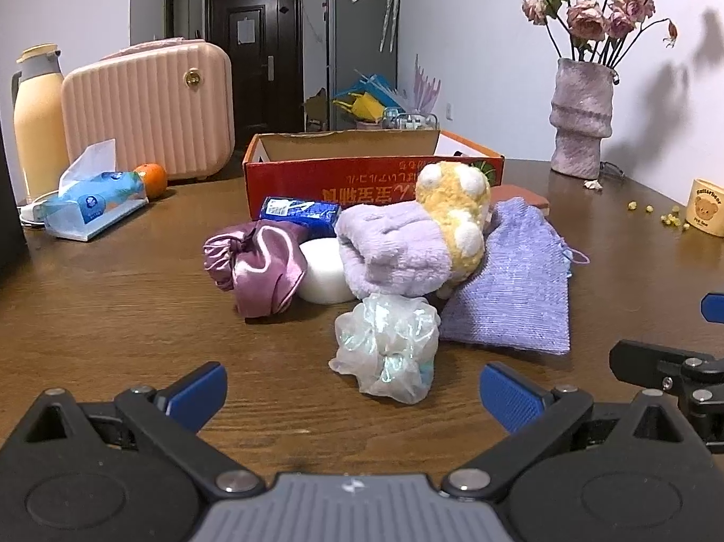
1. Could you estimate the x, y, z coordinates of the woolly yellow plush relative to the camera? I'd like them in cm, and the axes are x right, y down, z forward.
(7.3, -5.7, 28.8)
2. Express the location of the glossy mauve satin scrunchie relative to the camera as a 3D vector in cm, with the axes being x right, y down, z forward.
(-7.1, -0.6, 28.4)
